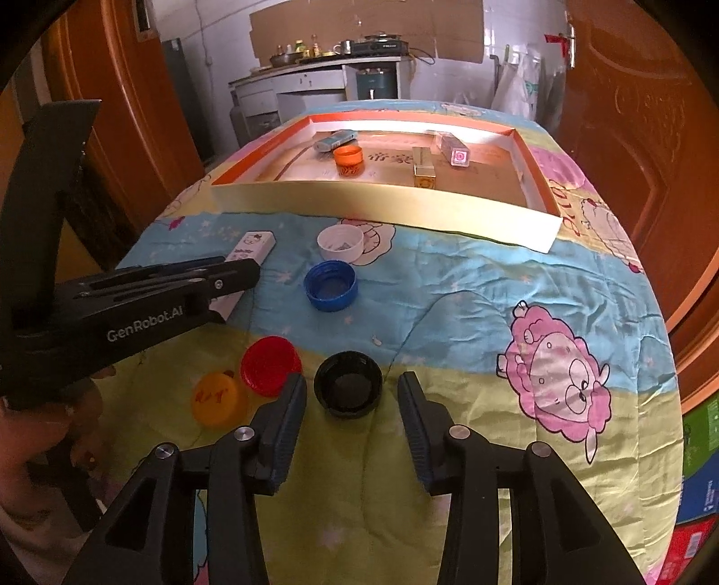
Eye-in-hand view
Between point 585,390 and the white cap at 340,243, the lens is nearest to point 585,390.
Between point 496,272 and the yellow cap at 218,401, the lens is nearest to the yellow cap at 218,401.
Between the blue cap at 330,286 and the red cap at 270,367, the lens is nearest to the red cap.
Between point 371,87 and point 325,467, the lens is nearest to point 325,467.
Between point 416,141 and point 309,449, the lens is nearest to point 309,449.
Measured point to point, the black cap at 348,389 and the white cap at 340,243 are 0.098 m apart.
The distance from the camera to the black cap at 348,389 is 0.125 m.
